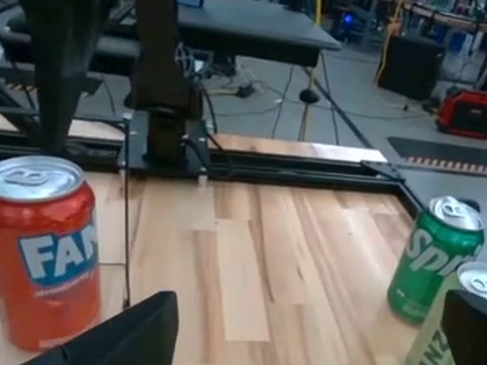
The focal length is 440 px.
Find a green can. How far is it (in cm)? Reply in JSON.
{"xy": [445, 242], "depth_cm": 39.8}
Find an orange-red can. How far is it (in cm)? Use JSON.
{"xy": [35, 198], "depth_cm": 24.4}
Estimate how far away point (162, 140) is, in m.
0.609
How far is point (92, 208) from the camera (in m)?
0.271
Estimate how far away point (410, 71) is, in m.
4.223
